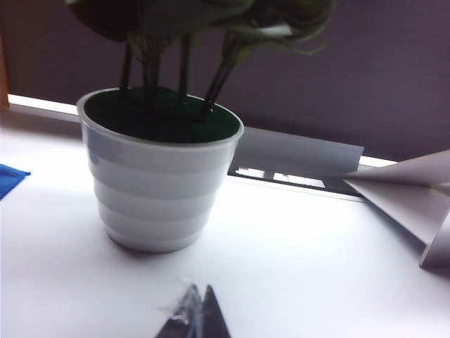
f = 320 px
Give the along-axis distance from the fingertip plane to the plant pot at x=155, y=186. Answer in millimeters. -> Roughly 175 millimeters.
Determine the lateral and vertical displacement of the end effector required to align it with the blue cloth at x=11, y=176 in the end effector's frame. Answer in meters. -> Move the gripper 0.270 meters left and 0.124 meters down.
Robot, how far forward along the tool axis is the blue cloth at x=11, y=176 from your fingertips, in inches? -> I'd say 11.1 inches.
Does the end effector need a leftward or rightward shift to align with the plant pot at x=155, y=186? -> The plant pot at x=155, y=186? left.
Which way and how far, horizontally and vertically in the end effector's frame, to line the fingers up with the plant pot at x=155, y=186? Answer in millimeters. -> To center the plant pot at x=155, y=186 on the tool axis, the gripper moves 59 millimeters left and 71 millimeters down.
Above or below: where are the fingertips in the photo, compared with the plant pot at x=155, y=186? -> The fingertips appear below the plant pot at x=155, y=186 in the photo.
